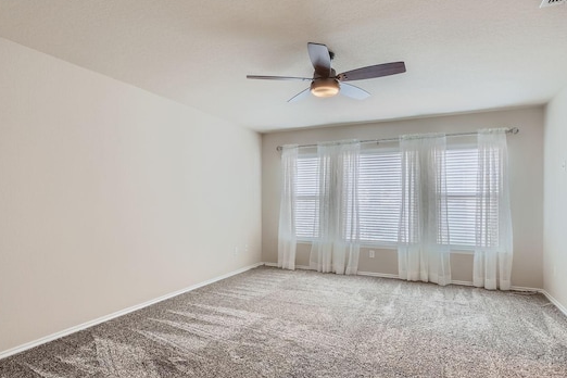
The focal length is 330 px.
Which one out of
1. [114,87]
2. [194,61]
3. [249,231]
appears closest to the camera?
[194,61]

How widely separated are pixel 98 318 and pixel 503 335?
12.7ft

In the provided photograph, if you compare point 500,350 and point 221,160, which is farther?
point 221,160

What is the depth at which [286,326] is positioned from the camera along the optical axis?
3146mm

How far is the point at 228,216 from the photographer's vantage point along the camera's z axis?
5200 mm

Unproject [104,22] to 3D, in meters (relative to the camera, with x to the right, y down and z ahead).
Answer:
(-1.24, -1.16, 2.38)

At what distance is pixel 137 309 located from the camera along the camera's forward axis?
368 cm

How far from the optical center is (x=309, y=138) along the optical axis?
568 cm

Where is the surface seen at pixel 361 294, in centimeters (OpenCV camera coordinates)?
(101, 137, 415)

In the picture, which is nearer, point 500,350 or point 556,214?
point 500,350

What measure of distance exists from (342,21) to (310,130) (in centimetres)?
340

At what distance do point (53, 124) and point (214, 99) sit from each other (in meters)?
1.69

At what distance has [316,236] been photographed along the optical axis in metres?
5.48

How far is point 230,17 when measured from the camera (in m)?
2.27

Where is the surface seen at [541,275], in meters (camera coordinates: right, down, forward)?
(3.44, 1.15, 4.19)

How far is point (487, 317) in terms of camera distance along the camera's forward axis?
3.28 metres

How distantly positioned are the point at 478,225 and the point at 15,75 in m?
5.31

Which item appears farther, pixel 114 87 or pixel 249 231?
pixel 249 231

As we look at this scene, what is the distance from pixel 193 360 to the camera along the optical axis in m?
2.50

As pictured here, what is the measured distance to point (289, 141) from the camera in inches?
231

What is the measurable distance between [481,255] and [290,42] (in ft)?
12.6

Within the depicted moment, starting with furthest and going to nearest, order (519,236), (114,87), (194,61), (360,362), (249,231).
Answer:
(249,231), (519,236), (114,87), (194,61), (360,362)

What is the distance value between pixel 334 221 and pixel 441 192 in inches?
66.5
